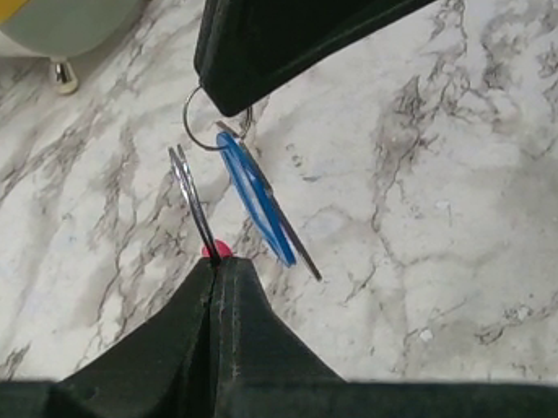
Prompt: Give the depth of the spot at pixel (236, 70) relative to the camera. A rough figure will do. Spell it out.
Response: Six inches

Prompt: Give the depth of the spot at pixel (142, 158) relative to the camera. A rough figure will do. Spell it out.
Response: Eighteen inches

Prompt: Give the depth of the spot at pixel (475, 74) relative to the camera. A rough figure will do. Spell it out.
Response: Seventeen inches

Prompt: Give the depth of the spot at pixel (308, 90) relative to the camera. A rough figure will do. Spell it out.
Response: Eighteen inches

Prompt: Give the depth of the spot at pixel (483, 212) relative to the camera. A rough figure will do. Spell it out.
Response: Fourteen inches

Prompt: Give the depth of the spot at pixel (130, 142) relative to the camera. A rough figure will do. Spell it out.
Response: Nineteen inches

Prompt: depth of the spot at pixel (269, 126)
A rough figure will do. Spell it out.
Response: Eighteen inches

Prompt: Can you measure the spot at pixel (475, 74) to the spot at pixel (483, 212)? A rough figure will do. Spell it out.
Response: Five inches

